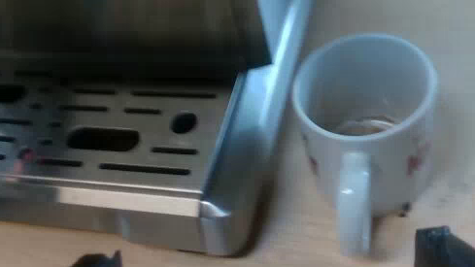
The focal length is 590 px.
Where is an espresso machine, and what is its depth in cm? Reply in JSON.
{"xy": [118, 43], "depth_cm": 44.4}
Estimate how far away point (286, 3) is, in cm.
44.7
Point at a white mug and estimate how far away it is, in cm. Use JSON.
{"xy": [364, 93], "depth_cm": 39.3}
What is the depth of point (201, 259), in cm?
40.9
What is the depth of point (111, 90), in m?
0.438
